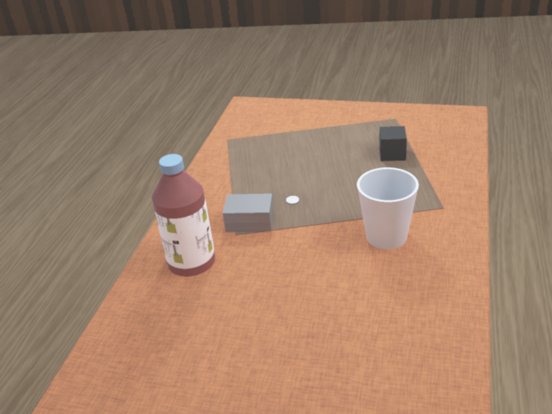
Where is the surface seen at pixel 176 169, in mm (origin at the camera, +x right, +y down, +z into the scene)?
(-129, -49, 854)

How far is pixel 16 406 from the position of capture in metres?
1.89

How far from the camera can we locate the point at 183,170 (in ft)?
2.86

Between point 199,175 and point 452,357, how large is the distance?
55.1 centimetres

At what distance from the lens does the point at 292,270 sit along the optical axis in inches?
36.48

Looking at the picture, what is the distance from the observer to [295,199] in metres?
1.06

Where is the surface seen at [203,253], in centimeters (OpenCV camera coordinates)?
(-10.1, 6.5, 92.3)

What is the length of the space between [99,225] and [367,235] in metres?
1.80

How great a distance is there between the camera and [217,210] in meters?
1.06

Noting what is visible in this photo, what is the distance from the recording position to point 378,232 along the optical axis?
3.044ft

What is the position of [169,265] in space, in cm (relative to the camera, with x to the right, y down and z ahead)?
(-15.1, 8.3, 93.9)

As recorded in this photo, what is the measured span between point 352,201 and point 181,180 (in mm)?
304

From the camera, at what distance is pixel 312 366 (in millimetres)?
785

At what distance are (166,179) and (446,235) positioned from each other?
1.340ft

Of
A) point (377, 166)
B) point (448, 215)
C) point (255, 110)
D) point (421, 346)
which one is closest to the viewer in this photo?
point (421, 346)

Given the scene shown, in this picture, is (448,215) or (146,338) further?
(448,215)

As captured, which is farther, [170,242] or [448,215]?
[448,215]

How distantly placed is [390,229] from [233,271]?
8.94 inches

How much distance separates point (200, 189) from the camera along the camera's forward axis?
2.908ft

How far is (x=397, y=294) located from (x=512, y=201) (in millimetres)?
1759

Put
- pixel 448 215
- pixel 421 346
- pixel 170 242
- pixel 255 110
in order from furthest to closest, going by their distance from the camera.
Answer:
pixel 255 110 > pixel 448 215 > pixel 170 242 > pixel 421 346

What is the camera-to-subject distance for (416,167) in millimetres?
1108

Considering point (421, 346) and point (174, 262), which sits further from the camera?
point (174, 262)
